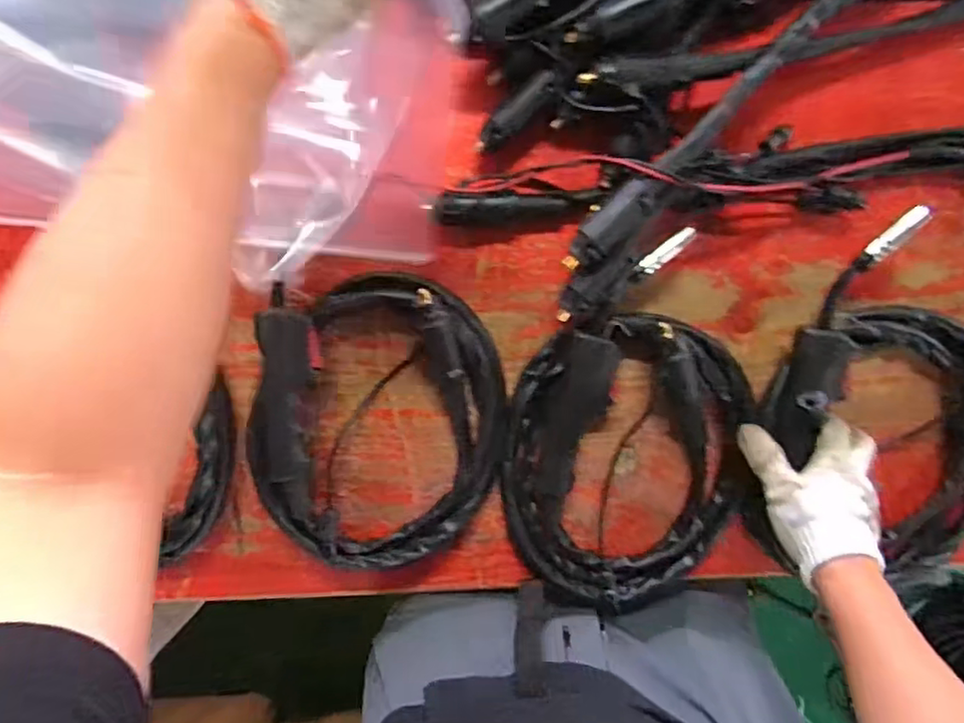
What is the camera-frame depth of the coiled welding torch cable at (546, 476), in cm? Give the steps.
Edge pixels: (626, 313), (626, 610)
Real span parallel to the image plane ≈ 28.7 cm
Span in pixels = 610 - 313 = 297 px
Focal length ≈ 640 px
Distance from the camera = focal length · real span / span in pixels = 640 · 28.7 / 297 = 61.8 cm
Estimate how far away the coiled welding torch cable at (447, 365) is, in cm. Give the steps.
Edge pixels: (376, 273), (376, 569)
Real span parallel to the image plane ≈ 27.8 cm
Span in pixels = 569 - 273 = 296 px
Distance from the camera = focal length · real span / span in pixels = 640 · 27.8 / 296 = 60.1 cm
